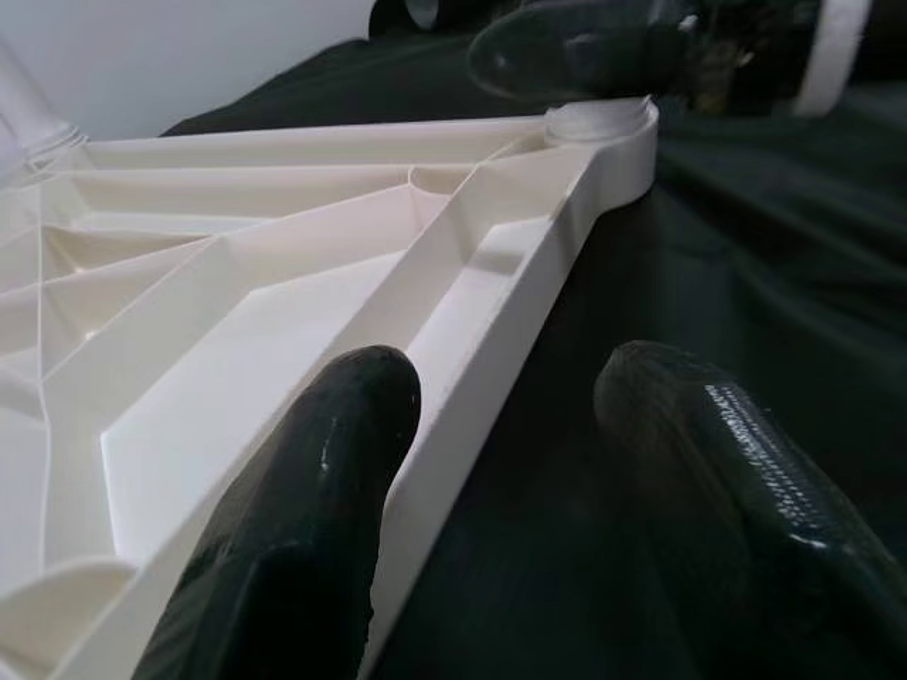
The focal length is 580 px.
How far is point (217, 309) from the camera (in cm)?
24.5
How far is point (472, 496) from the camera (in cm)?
16.4
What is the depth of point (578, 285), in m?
0.239
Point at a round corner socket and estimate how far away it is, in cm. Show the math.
Pixel: (610, 119)
Endpoints: (546, 124), (651, 118)
Span in the image = sqrt((651 - 546)^2 + (124 - 118)^2) = 105 px
Physical span: about 4.4 cm
Distance from the camera = focal length * physical span / span in the image = 580 * 4.4 / 105 = 24.3 cm
